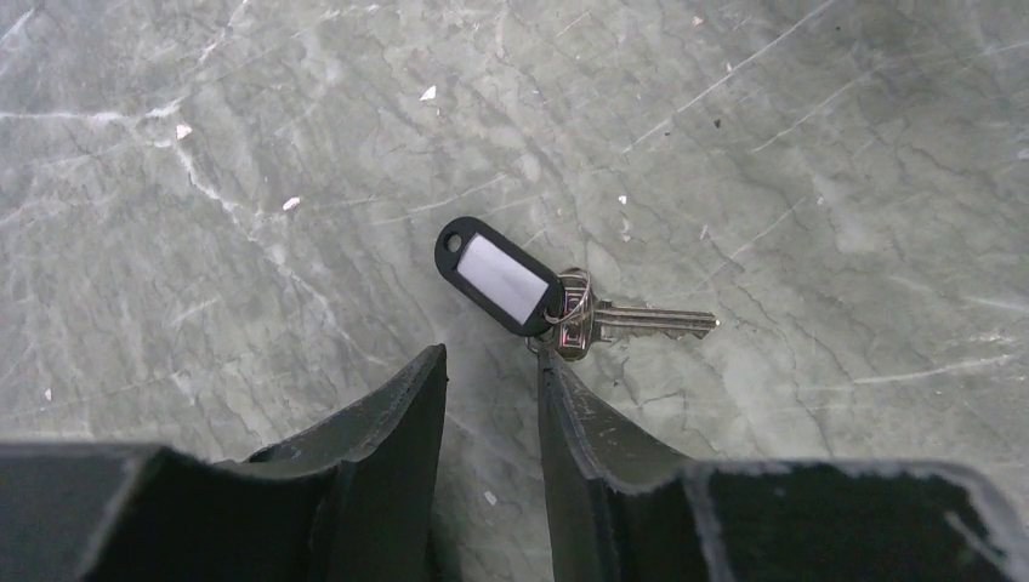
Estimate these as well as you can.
Operator: From the black key fob seen at x=487, y=267, in which camera directions and by how much does the small silver key seen at x=606, y=324 lie? Left/right, up/down, forward/back please.
Robot: 1.4 inches right / 0.7 inches down / 0.5 inches back
Operator: From this view, does the black key fob appear narrower than 2 inches?
Robot: Yes
